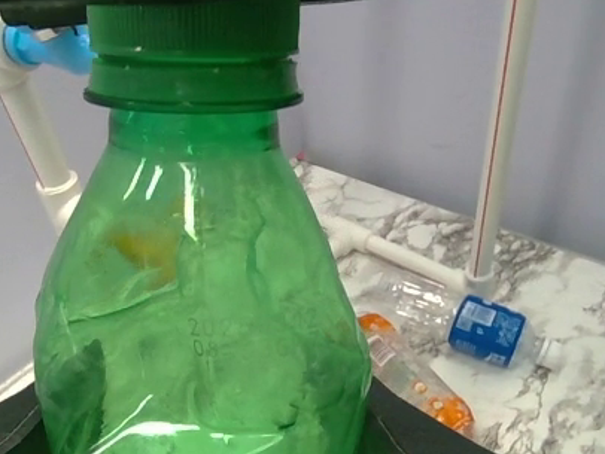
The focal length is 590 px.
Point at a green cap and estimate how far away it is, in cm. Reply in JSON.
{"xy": [216, 55], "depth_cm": 7.4}
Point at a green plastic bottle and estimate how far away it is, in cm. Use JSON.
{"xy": [200, 353], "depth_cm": 8.2}
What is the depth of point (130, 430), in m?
0.085
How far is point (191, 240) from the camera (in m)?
0.080
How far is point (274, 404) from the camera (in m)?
0.084
